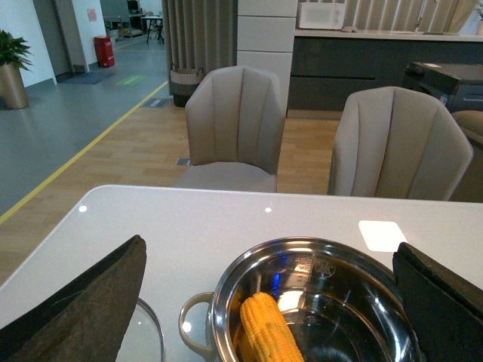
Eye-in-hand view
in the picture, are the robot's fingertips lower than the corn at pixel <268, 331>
nope

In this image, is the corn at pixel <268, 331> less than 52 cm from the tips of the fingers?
yep

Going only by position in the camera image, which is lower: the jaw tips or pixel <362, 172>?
the jaw tips

